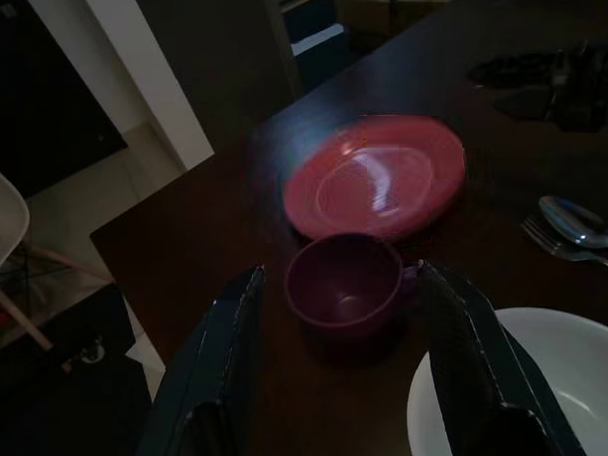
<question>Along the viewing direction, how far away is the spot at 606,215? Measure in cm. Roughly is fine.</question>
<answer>I'd estimate 36cm.</answer>
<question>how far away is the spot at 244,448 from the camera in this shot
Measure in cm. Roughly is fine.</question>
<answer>The depth is 7cm.</answer>
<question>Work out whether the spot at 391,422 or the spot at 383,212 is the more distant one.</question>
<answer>The spot at 383,212, it's more distant.</answer>
